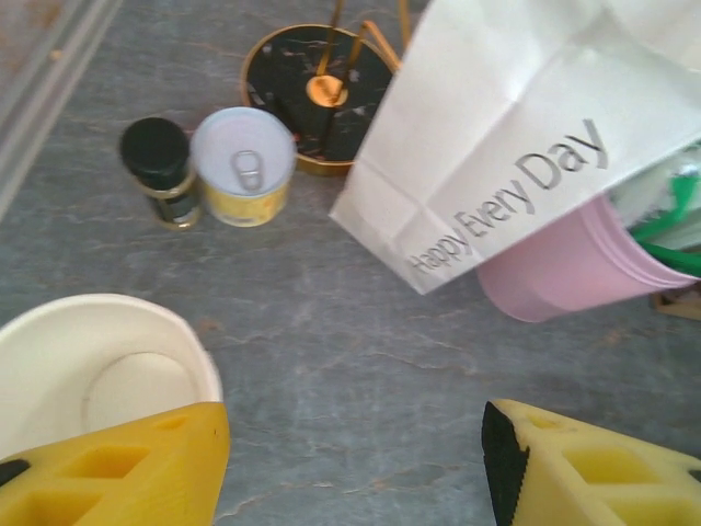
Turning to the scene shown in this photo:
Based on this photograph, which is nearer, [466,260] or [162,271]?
[466,260]

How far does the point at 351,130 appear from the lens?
39.5cm

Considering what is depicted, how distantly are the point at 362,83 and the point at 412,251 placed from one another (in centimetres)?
18.5

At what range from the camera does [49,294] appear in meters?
0.318

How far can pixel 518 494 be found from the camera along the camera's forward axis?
74 mm

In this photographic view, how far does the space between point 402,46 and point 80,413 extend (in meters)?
0.445

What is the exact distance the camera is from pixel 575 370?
400mm

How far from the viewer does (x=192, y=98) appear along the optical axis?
0.390 meters

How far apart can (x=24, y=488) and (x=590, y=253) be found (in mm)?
307

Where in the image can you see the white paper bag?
(515, 143)

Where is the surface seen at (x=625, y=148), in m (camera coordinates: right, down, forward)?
(0.112, -0.046, 0.170)

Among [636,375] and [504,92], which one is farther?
[636,375]

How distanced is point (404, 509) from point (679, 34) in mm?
333

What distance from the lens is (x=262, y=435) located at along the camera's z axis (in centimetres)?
32.4

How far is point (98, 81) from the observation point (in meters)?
0.375

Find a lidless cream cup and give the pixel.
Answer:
(99, 373)

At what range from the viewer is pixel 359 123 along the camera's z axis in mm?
399

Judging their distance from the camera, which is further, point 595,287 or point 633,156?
point 595,287

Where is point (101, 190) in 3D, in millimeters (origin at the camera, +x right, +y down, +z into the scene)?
(-199, -60, 348)
